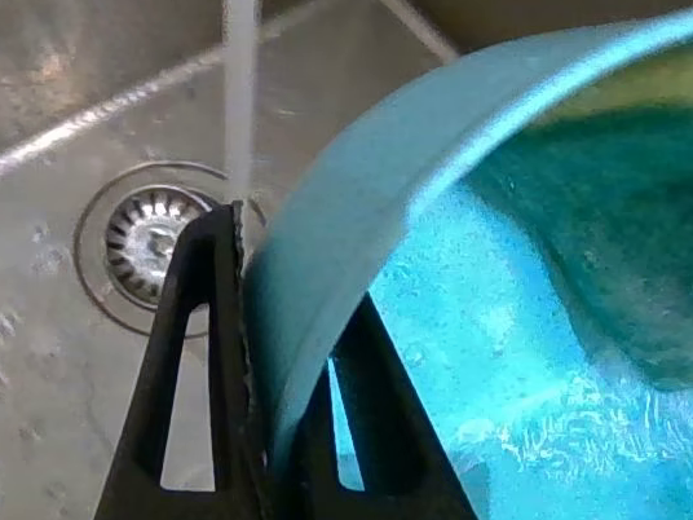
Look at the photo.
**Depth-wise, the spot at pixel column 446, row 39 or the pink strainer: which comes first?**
I can't see the pink strainer here.

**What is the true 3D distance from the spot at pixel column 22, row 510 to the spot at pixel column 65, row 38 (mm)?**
approx. 260mm

